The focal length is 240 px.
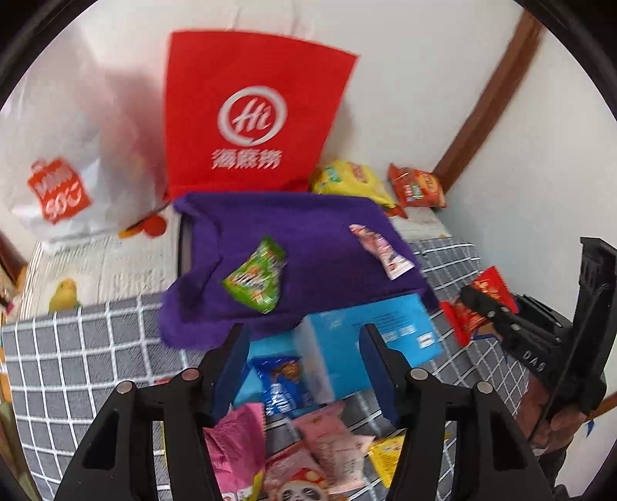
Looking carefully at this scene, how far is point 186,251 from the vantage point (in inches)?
10.81

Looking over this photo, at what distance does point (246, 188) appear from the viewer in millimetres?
338

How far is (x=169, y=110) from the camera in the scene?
19.9 centimetres

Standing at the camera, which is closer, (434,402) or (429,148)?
(434,402)

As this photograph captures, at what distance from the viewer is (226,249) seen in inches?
11.95

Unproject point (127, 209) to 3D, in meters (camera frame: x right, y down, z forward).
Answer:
(-0.242, -0.081, 0.255)

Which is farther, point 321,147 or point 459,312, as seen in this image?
point 321,147

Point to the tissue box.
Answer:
(386,332)

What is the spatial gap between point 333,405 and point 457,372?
0.221 m

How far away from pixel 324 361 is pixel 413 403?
0.140 metres

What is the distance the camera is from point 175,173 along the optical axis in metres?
0.275

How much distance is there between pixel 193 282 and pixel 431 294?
32.8cm

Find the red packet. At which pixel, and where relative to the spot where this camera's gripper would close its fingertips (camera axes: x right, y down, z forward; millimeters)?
[489, 293], offset (167, -12, 33)

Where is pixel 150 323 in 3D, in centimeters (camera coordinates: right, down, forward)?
(-16.5, 6.0, 21.3)

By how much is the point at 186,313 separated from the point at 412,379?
0.677 feet

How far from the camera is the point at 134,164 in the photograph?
0.756 feet

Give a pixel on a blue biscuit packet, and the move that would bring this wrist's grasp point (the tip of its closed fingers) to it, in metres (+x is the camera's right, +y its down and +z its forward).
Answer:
(281, 381), offset (-0.021, 0.077, 0.083)

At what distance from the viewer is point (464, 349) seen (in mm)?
305

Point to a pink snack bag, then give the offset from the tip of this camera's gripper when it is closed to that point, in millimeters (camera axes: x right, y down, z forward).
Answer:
(235,435), offset (-55, 101, 21)

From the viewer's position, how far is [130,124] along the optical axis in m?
0.209
